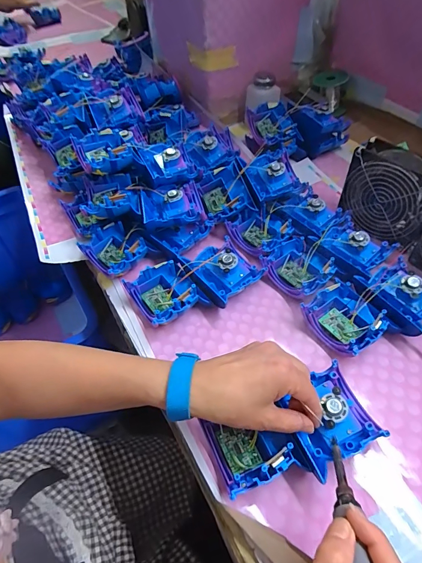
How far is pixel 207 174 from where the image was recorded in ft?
1.730

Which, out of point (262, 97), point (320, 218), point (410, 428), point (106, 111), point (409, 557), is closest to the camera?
point (409, 557)

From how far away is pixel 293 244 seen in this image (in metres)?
0.484

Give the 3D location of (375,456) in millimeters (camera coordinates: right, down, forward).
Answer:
(160, 170, 338)

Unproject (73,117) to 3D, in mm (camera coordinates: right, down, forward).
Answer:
(-228, -270, 571)

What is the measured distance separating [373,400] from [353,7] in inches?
28.78

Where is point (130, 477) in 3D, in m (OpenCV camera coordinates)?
(-0.120, 0.294, 0.520)

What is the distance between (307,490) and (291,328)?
0.176 metres

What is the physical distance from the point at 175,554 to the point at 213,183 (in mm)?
515

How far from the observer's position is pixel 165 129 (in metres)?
0.644

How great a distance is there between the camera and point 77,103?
59.5 centimetres

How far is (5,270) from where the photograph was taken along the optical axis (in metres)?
0.904

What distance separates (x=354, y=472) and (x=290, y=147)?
1.696ft

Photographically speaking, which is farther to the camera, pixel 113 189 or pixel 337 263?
pixel 113 189

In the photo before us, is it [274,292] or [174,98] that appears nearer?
[274,292]

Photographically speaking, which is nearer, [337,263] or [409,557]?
[409,557]

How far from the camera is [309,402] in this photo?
296 millimetres

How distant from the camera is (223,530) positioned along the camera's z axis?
314 mm

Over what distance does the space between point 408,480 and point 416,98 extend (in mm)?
661

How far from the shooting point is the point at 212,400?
0.910ft

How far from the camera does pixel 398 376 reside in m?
0.387

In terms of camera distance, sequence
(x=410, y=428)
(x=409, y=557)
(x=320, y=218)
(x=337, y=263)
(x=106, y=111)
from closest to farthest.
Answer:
(x=409, y=557) < (x=410, y=428) < (x=337, y=263) < (x=320, y=218) < (x=106, y=111)

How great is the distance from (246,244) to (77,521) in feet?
1.319
